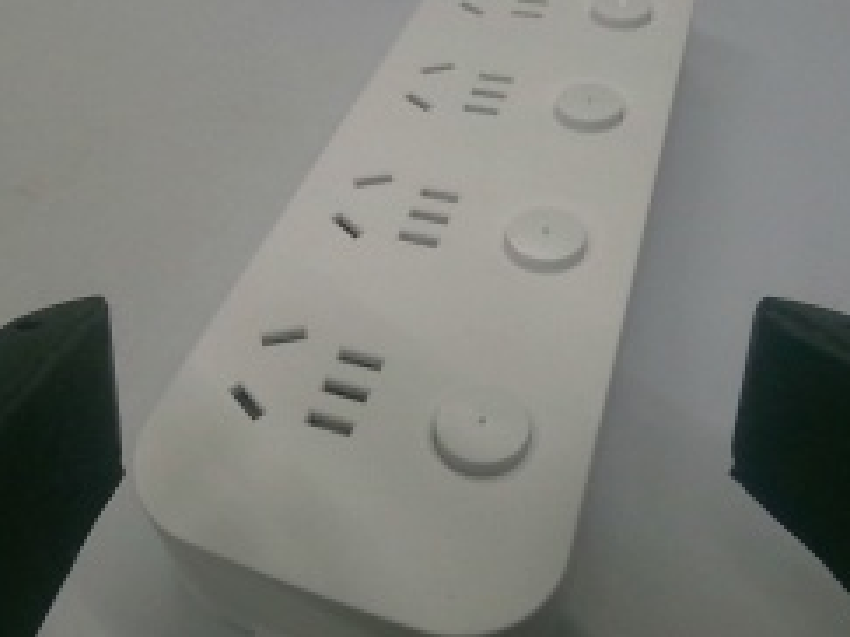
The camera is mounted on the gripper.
Query: open gripper how much for the round button at (484, 425)? Tell me briefly.
Result: Looks like 1.4 cm.
